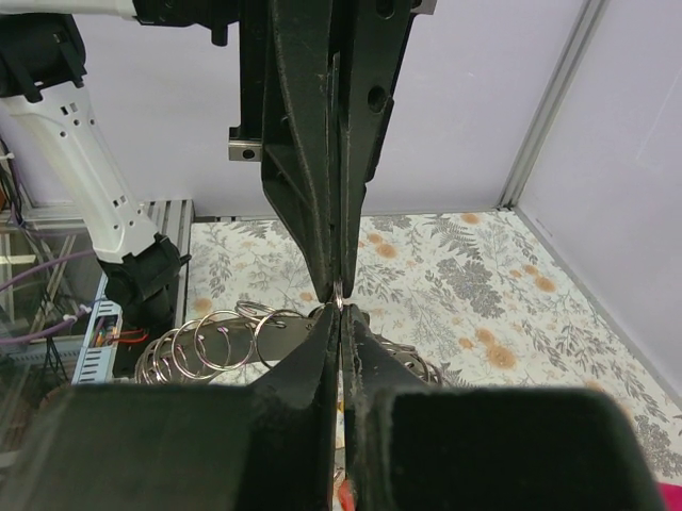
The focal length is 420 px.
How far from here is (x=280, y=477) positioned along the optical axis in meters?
0.04

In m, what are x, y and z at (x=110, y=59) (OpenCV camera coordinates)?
(-0.368, -0.316, 0.647)

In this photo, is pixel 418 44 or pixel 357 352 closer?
pixel 357 352

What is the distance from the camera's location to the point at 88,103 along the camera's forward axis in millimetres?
427

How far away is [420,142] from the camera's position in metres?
0.86

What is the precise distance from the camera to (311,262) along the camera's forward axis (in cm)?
17.4

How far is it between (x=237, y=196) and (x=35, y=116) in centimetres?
48.0

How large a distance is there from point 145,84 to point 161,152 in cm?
12.5

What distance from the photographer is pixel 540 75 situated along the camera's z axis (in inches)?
31.99

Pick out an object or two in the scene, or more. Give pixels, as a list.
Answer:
- keyring (286, 333)

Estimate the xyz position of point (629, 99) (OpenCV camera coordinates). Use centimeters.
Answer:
(47.6, -26.9, 68.9)

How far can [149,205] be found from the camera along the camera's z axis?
0.81 metres

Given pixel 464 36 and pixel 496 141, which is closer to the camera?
pixel 464 36

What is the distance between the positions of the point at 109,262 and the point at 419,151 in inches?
24.65

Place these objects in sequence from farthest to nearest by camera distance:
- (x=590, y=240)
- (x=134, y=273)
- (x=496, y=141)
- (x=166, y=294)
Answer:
(x=496, y=141), (x=590, y=240), (x=166, y=294), (x=134, y=273)

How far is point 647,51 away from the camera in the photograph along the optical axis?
65.5 cm

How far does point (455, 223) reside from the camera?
894 mm

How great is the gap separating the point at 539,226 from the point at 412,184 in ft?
0.97
